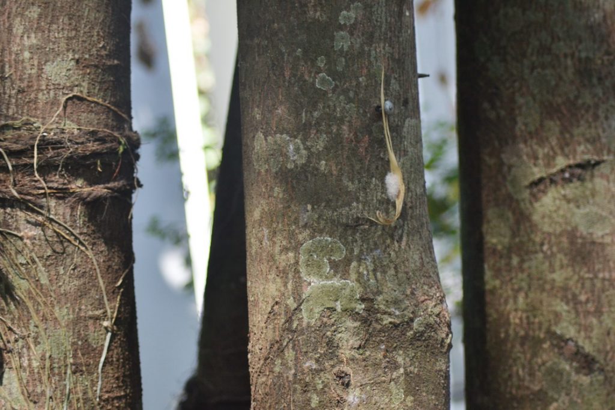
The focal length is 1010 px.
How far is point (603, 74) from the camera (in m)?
0.875
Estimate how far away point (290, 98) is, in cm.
65.9
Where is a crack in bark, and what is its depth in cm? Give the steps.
Pixel: (562, 177)
Edge pixels: (530, 191), (604, 159)
Apparent span = √((604 − 530)² + (191 − 159)²) = 81 px
True span ≈ 7.0 cm
Depth = focal length × true span / apparent span = 1010 × 7.0 / 81 = 87.3 cm
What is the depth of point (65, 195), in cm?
72.3
